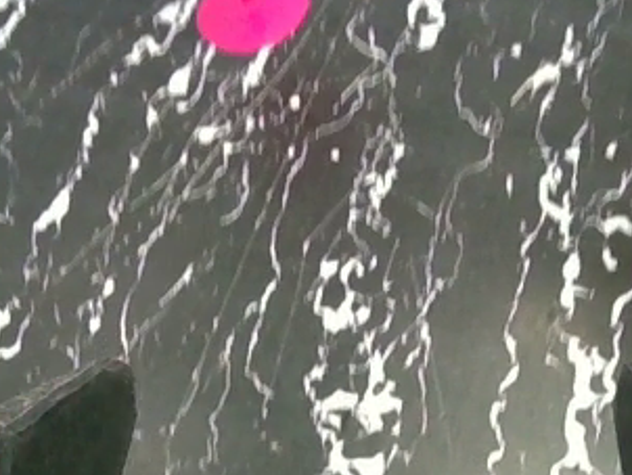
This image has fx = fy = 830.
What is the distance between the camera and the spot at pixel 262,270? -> 45.2 cm
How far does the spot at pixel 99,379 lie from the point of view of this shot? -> 13.5 cm
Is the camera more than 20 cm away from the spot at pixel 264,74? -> Yes
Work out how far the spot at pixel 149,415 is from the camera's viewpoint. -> 42.6 cm
